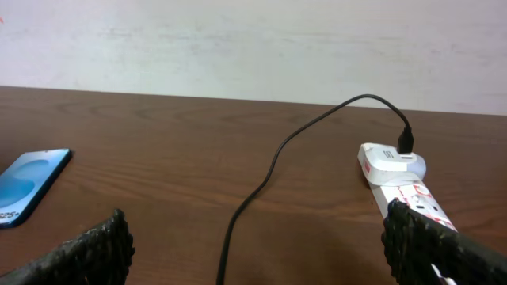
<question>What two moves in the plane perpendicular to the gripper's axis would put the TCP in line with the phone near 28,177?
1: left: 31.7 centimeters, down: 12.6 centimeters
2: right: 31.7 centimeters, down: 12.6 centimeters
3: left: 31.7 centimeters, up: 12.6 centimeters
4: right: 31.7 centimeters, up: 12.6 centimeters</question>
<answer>1</answer>
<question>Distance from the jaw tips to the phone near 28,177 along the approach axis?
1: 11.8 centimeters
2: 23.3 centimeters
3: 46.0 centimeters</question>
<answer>2</answer>
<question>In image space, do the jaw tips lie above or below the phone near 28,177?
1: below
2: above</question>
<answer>1</answer>
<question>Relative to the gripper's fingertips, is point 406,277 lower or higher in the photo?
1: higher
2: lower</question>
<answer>2</answer>
